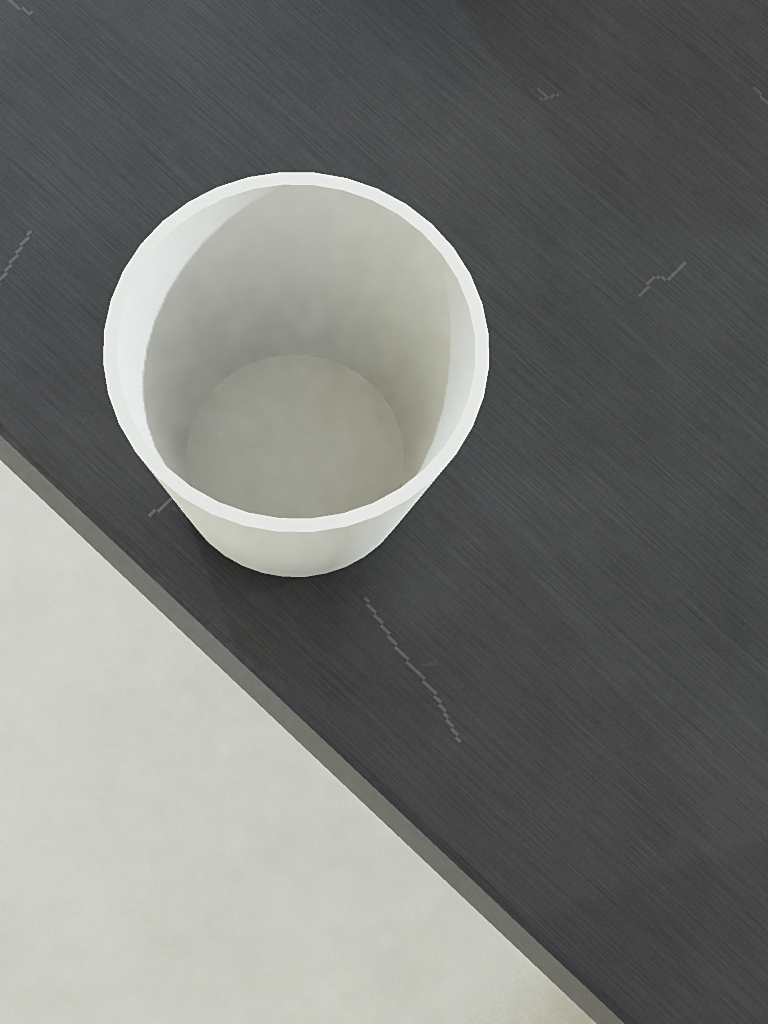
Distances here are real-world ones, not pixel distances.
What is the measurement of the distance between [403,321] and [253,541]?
2.69 inches

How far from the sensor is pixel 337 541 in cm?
60.5

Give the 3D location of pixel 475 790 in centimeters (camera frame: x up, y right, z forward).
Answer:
(-6.5, 2.1, 64.4)

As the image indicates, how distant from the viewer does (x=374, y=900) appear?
1483mm

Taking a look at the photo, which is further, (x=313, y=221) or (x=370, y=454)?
(x=370, y=454)

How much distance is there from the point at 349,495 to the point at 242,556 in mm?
35

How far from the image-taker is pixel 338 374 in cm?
67.0

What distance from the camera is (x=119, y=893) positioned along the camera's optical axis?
58.25 inches

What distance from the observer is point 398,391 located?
2.162 ft

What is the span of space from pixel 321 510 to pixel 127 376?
7.6cm

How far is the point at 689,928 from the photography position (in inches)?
25.02

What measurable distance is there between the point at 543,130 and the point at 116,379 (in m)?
0.159

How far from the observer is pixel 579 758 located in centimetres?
64.7

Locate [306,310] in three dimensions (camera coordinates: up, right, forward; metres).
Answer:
(0.048, -0.018, 0.654)

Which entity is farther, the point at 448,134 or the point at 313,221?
the point at 448,134

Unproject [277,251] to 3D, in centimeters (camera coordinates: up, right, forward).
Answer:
(6.0, -2.4, 63.0)

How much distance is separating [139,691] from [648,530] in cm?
87.7

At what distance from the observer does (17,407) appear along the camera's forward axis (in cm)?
66.9

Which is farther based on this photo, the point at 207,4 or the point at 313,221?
the point at 207,4

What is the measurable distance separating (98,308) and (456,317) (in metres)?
0.111

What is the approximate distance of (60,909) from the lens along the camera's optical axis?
1.476 meters
